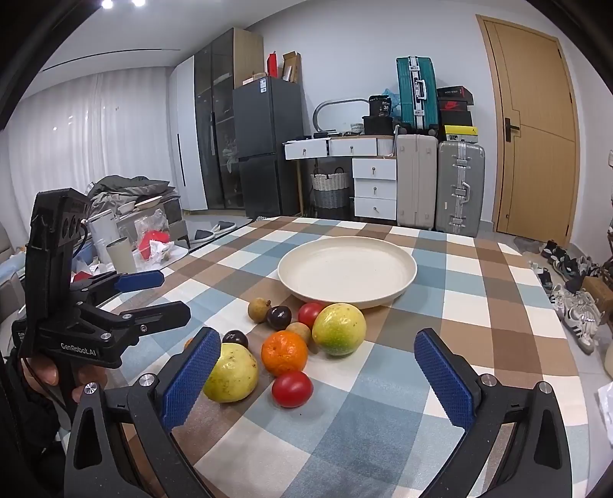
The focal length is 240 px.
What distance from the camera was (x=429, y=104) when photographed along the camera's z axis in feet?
4.474

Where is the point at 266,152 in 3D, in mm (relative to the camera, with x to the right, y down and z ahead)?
(-518, -1121, 2119)

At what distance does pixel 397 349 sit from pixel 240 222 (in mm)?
2464

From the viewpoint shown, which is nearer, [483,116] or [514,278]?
[514,278]

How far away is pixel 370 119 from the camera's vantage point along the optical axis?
166.7cm

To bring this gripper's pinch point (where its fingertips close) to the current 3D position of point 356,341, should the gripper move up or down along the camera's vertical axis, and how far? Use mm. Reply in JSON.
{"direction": "down", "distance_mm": 36}

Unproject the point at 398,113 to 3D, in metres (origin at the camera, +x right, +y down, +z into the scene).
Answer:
(0.675, -1.271, 1.587)

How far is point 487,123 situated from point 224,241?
7.727 ft

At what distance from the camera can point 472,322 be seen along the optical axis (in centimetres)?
24.9

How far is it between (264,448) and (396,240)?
46.3 cm

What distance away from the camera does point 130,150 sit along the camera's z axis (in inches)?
92.25

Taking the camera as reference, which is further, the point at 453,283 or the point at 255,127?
the point at 255,127

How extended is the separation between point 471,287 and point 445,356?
12.07 inches

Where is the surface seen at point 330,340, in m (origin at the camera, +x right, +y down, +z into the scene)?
(0.012, 0.070, 0.209)

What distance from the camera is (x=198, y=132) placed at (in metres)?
2.579

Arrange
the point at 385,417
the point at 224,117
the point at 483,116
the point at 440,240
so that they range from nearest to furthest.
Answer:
the point at 385,417 < the point at 440,240 < the point at 483,116 < the point at 224,117

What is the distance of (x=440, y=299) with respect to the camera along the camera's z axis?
300mm

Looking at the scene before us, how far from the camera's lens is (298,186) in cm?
237.6

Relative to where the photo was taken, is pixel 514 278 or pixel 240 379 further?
pixel 514 278

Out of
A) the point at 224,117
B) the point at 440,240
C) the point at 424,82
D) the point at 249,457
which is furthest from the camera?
the point at 224,117

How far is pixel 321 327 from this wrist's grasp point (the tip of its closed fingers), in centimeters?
8.9

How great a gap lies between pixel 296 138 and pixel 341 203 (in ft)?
2.585

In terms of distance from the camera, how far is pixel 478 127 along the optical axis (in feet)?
4.942

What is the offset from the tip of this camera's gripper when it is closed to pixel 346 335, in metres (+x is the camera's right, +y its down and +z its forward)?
(0.026, 0.028, 0.079)

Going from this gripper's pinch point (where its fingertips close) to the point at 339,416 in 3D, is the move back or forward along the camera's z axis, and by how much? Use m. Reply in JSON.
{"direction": "forward", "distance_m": 0.041}

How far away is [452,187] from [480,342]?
1.644 m

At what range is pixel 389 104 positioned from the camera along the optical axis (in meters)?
1.531
